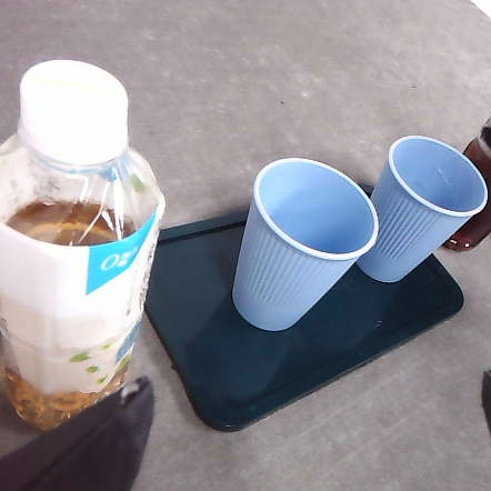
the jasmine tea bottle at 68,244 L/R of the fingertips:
left
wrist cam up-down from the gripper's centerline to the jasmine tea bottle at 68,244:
up: 18 mm
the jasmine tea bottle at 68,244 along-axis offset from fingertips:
59 mm
